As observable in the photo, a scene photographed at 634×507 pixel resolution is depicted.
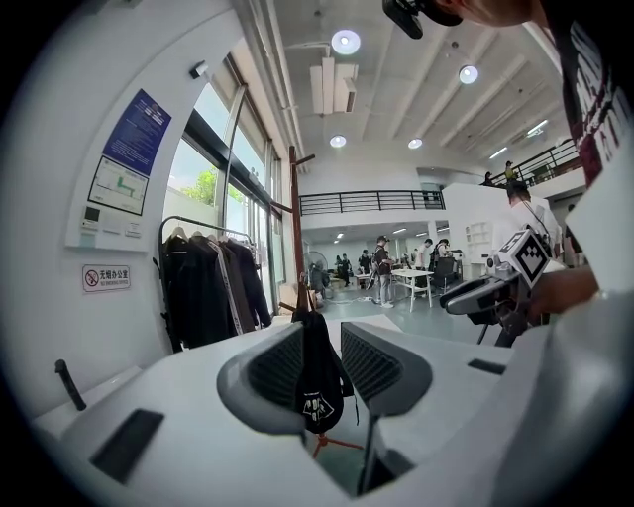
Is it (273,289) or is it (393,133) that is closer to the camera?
(273,289)

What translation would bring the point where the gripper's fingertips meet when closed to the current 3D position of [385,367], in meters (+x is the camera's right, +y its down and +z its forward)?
(0.020, -0.005, -0.060)

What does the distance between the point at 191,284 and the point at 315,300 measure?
9.798ft

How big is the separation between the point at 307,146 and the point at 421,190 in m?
4.73

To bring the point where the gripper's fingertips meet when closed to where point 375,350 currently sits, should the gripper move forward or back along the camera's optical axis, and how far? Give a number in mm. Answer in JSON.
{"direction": "back", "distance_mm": 53}

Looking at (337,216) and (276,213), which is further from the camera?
(337,216)

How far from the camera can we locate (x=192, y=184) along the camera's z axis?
3.787 ft

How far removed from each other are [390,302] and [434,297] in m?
1.10

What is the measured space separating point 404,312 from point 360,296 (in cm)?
165.4

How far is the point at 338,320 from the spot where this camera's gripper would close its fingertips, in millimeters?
2944

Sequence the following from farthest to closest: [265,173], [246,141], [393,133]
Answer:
[393,133], [265,173], [246,141]

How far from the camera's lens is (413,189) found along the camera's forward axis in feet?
16.23

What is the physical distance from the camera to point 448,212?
470.8cm

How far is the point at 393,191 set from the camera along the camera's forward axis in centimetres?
499.8

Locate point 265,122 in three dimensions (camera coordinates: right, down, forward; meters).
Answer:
(-1.253, -3.081, 2.789)

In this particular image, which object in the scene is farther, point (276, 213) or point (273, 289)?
point (276, 213)

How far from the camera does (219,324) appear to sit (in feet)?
2.23

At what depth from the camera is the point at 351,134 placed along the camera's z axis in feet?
15.10

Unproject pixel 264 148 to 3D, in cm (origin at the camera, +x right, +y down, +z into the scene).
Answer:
(-140.9, -267.3, 327.8)

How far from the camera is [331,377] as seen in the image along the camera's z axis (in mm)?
425

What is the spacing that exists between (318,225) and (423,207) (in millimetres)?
4149

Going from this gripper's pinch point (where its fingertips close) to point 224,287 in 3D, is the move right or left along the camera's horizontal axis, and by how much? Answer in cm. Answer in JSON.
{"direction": "left", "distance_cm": 56.2}

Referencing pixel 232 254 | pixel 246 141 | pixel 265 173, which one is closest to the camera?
pixel 232 254

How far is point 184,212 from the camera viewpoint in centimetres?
106.8

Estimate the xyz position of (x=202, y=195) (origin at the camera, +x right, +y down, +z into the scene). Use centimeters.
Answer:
(-124.5, -60.1, 131.3)

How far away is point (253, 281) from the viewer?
1.10 meters

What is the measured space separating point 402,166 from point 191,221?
6.62 meters
